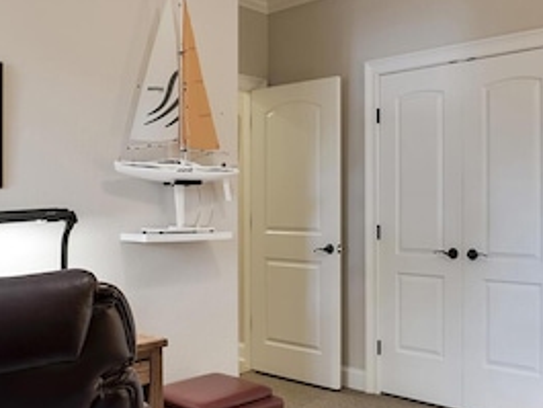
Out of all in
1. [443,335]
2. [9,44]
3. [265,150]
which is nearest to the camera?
[9,44]

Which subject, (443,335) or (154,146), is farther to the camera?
(443,335)

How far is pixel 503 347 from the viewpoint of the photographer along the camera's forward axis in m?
3.35

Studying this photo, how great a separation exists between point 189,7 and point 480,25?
1.63 metres

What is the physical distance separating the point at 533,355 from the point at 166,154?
7.17 feet

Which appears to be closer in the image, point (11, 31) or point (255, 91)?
point (11, 31)

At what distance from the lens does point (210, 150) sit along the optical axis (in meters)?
2.99

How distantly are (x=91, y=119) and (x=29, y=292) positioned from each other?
154cm

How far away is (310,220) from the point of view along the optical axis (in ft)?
13.9

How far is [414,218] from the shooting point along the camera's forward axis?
12.3 ft

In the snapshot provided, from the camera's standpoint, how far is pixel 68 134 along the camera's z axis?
265 cm

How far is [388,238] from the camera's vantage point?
390 centimetres

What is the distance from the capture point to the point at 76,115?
8.75 ft

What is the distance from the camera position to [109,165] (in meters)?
2.77

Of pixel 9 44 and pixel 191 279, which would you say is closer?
pixel 9 44

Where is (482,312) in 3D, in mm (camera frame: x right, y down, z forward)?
(1222, 625, 3435)

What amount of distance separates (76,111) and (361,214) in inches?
78.4

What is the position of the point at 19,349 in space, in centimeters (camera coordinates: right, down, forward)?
(-47, 28, 126)

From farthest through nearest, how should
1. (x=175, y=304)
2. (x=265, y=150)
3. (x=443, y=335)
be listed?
(x=265, y=150), (x=443, y=335), (x=175, y=304)

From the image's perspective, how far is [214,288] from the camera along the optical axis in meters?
3.14

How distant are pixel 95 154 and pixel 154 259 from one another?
1.76 ft

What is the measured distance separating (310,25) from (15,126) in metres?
2.40

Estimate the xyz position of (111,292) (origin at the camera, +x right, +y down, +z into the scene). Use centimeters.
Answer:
(-34, 19, 144)
